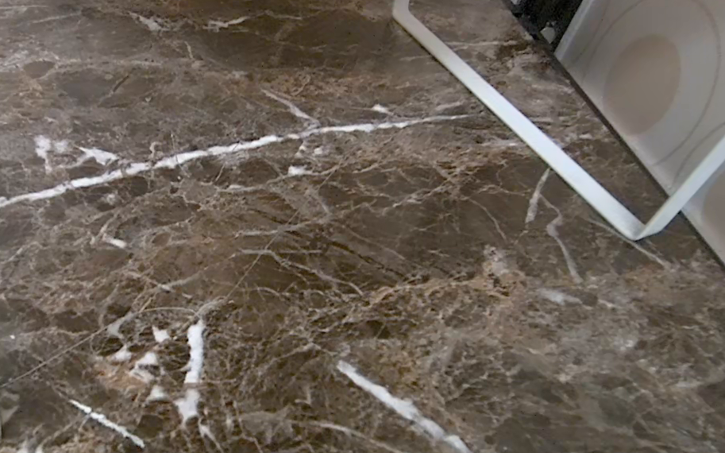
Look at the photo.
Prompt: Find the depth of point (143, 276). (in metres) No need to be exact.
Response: approx. 0.20 metres

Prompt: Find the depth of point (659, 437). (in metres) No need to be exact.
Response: approx. 0.21 metres

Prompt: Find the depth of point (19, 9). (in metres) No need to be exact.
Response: approx. 0.31 metres

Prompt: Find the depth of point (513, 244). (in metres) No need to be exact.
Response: approx. 0.26 metres

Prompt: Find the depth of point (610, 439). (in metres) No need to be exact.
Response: approx. 0.21 metres

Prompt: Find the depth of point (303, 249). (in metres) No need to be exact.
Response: approx. 0.23 metres

